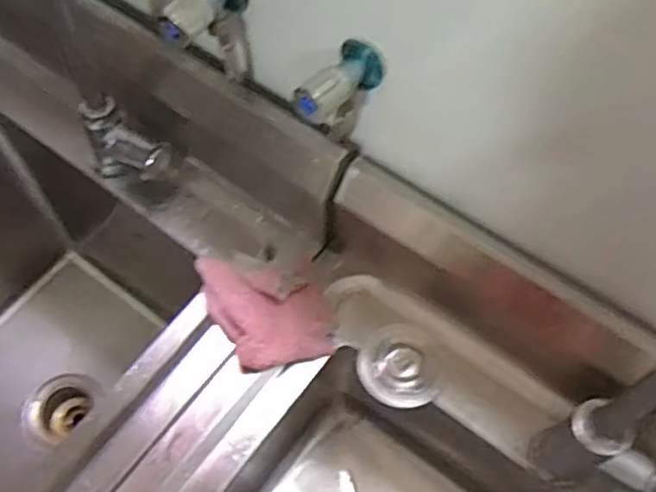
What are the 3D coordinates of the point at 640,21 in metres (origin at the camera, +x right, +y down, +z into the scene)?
(0.212, -0.153, 0.444)

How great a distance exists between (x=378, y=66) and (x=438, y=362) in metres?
0.280

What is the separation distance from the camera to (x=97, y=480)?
21.66 inches

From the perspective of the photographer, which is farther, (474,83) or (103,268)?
(103,268)

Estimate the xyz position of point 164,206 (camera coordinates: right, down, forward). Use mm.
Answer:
(-176, -42, 702)

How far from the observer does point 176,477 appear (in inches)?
22.20

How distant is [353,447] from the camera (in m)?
0.753

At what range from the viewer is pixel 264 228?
0.685 m

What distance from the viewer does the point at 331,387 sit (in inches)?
29.70

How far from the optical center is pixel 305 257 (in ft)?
2.219

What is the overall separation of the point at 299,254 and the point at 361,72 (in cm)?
21.9

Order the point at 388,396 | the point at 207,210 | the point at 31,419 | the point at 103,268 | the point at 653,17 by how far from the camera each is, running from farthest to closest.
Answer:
the point at 103,268 → the point at 31,419 → the point at 207,210 → the point at 388,396 → the point at 653,17

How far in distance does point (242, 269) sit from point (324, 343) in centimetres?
10.6

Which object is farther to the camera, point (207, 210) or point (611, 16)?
point (207, 210)

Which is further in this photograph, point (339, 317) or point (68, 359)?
point (68, 359)

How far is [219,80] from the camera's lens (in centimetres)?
60.8

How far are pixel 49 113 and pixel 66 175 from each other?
105 millimetres

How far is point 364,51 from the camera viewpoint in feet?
1.744

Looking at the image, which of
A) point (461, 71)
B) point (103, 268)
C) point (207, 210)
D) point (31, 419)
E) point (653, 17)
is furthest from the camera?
point (103, 268)

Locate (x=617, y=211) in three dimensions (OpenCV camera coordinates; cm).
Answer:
(22.4, -2.7, 50.6)

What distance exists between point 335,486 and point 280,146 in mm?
394

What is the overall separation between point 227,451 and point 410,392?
175 mm

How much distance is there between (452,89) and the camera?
0.525 metres
